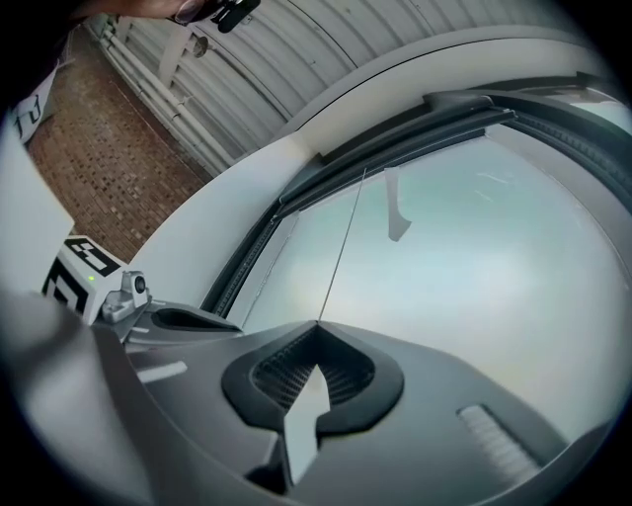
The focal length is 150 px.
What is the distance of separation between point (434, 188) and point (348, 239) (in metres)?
0.220

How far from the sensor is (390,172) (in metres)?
0.395

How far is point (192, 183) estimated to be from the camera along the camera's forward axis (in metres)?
1.203

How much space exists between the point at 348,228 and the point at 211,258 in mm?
417

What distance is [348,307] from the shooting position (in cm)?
21.9

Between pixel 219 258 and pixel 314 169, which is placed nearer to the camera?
pixel 219 258

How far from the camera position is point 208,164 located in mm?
1235

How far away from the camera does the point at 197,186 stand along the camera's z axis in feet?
4.103

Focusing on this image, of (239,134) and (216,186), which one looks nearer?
(216,186)

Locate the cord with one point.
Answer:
(334, 275)

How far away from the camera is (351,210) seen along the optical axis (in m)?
0.396

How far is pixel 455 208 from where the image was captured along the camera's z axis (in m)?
0.199

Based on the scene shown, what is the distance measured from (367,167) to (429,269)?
36.6 centimetres

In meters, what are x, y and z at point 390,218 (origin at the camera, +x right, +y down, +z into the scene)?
(0.146, -0.059, 0.285)

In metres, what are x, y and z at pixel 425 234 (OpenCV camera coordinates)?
(0.173, -0.022, 0.212)

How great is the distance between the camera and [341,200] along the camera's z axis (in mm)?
471

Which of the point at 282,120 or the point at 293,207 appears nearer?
the point at 293,207

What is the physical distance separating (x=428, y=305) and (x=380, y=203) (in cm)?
25.8
